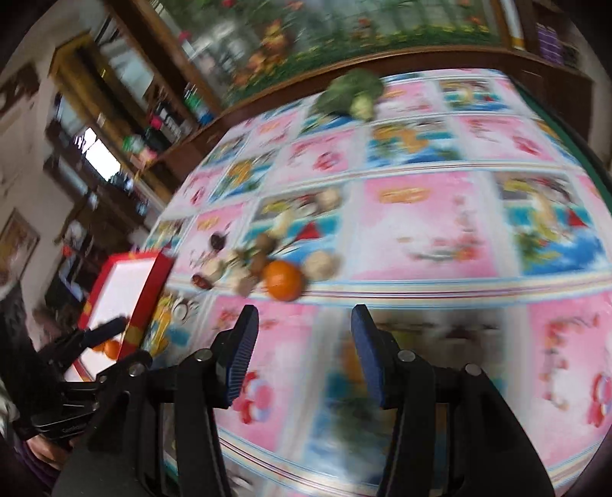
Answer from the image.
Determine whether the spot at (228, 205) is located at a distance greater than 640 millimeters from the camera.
no

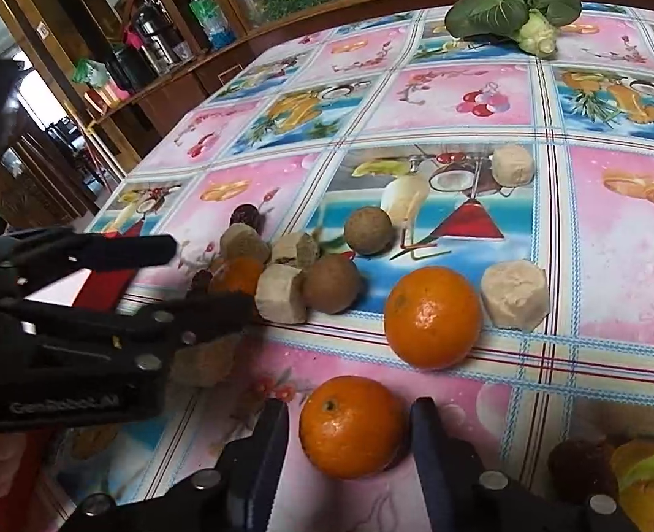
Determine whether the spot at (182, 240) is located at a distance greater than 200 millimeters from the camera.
yes

